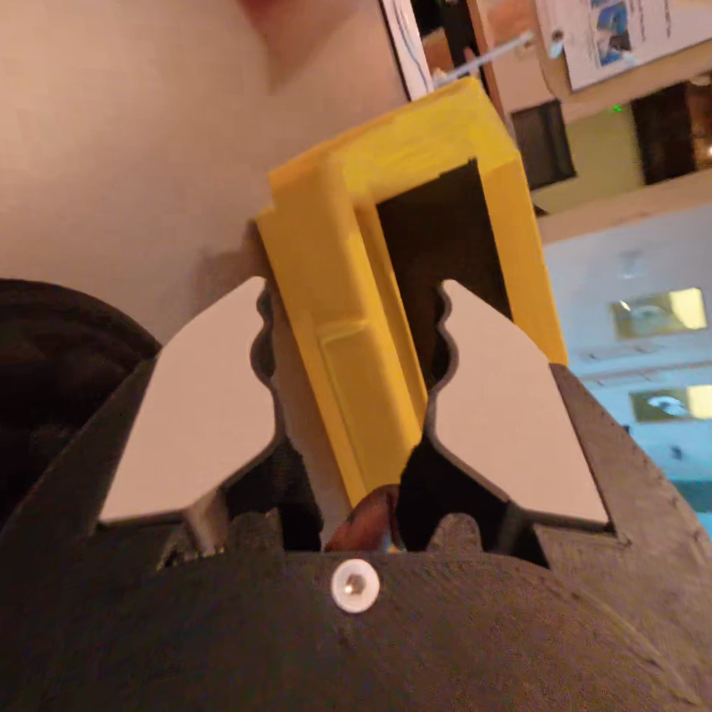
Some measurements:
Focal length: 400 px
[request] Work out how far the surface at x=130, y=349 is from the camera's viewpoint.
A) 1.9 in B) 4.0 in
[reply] B
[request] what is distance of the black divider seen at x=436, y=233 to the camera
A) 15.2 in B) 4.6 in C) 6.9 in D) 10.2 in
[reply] D
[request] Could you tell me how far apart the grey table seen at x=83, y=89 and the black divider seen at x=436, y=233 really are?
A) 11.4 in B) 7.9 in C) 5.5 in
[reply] B
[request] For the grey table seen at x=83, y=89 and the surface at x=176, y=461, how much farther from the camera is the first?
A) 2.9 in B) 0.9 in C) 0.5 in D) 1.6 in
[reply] D
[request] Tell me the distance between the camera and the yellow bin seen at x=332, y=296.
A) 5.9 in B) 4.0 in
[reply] A
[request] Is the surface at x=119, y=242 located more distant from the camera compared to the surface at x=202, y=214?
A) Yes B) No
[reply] B
